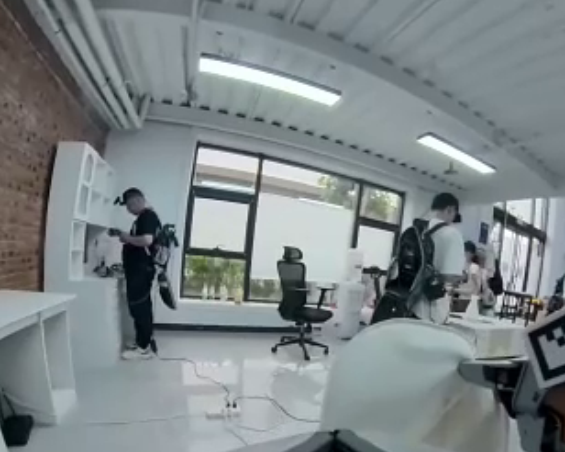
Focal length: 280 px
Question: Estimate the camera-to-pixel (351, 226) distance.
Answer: 4.31 m.

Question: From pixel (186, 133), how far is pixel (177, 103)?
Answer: 0.37 m.

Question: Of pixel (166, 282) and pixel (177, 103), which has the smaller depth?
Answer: Pixel (166, 282).

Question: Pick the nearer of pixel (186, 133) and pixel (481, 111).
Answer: Pixel (481, 111).

